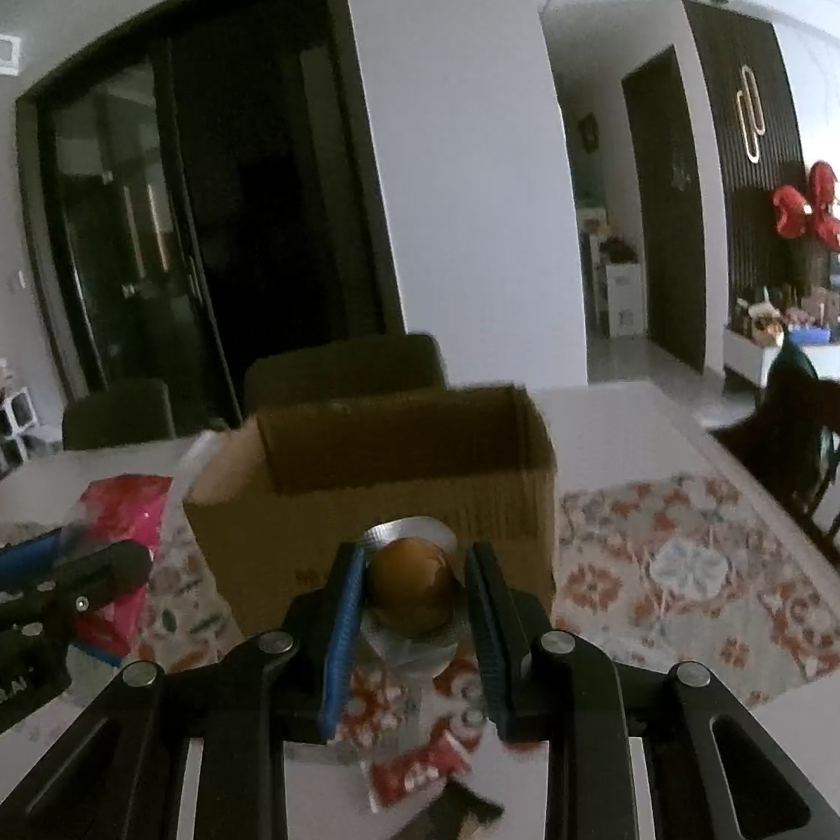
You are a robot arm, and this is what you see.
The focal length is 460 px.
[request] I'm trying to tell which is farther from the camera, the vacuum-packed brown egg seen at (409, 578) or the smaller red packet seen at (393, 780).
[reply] The smaller red packet is further away.
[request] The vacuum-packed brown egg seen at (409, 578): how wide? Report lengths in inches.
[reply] Roughly 0.9 in.
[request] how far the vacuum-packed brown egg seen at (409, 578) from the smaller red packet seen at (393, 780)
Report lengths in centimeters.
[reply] 18.7 cm or so.
